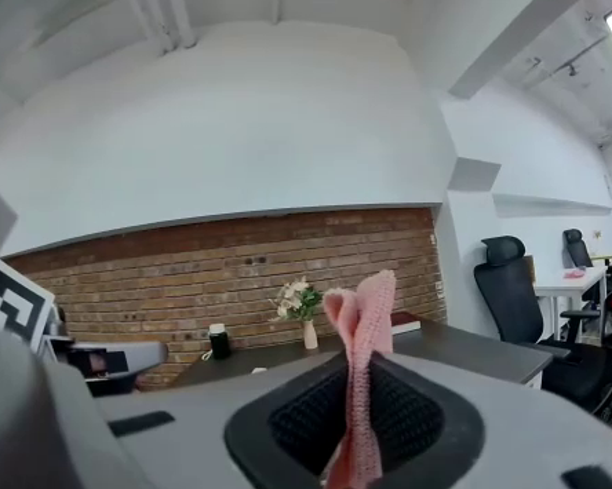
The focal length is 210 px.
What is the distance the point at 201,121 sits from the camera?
107.5 cm

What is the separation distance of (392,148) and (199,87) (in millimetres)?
1261

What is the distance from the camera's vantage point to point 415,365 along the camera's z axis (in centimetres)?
7.5

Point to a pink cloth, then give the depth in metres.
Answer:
(360, 358), 0.093 metres

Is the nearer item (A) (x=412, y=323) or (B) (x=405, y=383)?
(B) (x=405, y=383)

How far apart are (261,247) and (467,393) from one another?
111.0 cm

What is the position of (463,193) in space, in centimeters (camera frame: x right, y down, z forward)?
(94.4, -32.8, 100.6)

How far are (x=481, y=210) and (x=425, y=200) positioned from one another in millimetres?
414

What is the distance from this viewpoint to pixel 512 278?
78.8 cm

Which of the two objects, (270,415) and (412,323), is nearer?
(270,415)

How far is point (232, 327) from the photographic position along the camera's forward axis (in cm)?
104.8

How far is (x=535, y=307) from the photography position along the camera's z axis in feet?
2.304

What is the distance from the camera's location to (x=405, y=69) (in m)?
1.213

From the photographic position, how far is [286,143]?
3.494 feet

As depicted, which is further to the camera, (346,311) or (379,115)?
(379,115)

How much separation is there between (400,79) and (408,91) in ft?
0.440

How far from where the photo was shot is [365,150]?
3.527 feet

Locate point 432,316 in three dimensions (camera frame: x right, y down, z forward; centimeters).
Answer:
(75.8, 45.2, 107.2)
